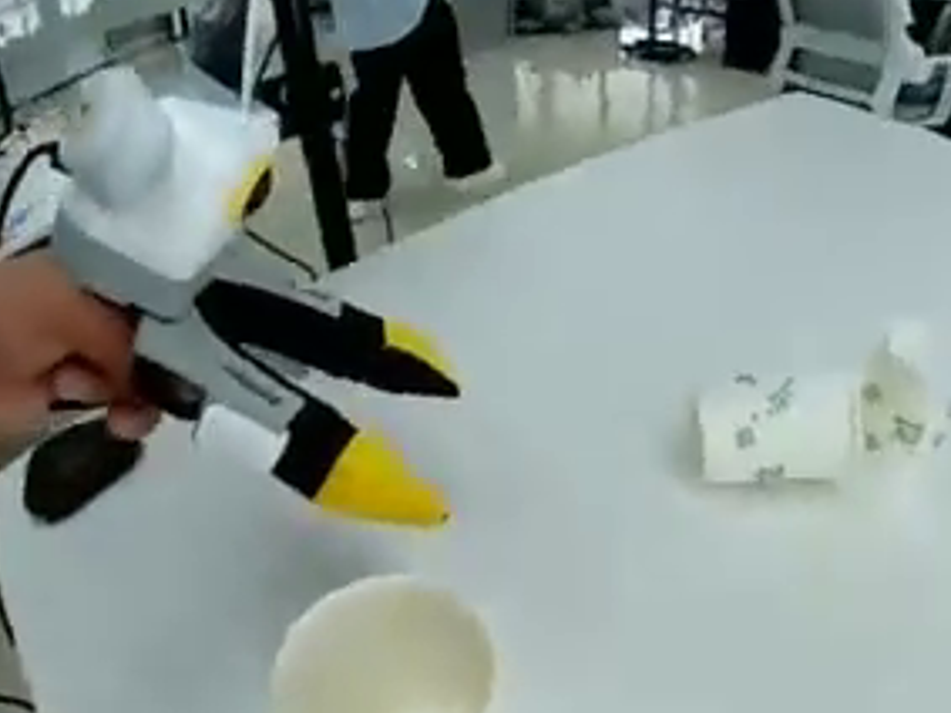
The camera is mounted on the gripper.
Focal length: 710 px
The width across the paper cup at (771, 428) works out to 5 centimeters.
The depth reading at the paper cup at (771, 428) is 36 centimeters.
